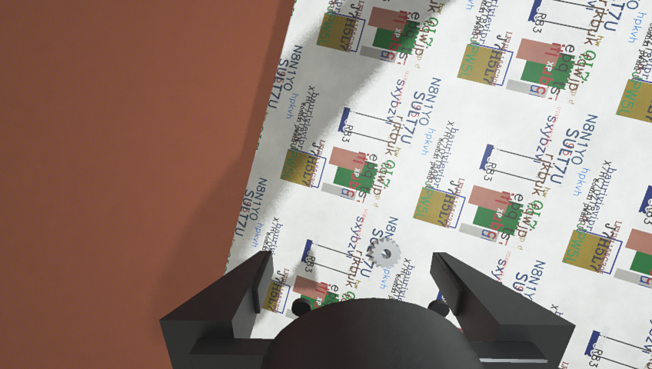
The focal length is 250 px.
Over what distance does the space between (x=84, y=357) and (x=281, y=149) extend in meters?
1.806

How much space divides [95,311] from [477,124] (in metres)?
1.810

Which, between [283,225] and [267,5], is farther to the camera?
[267,5]

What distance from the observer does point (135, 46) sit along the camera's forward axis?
46.93 inches

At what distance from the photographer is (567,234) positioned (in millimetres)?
275

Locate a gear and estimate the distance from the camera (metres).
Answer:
(388, 257), 0.288 metres

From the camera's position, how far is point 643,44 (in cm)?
25.9

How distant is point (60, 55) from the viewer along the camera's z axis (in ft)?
4.075

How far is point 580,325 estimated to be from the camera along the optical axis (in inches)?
10.90

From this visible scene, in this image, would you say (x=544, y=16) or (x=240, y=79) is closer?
(x=544, y=16)

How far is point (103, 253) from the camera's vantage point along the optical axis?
1259 millimetres

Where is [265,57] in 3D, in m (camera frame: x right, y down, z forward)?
(-0.267, -0.564, 1.119)

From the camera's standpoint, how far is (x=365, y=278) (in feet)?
0.994

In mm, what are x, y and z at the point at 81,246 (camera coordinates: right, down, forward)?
(-1233, 312, 1273)

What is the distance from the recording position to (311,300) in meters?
0.312

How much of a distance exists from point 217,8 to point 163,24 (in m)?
0.275

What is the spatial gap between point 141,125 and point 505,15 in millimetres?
1424

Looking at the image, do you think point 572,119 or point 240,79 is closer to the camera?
point 572,119
